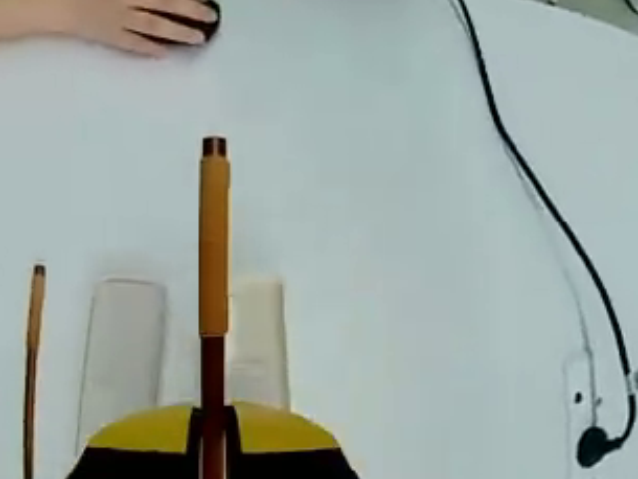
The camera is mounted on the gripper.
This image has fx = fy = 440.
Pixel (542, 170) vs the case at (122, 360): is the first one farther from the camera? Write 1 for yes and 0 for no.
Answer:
1
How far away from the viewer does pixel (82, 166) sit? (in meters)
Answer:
0.302 meters.
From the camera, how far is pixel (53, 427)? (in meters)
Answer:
0.239 meters.
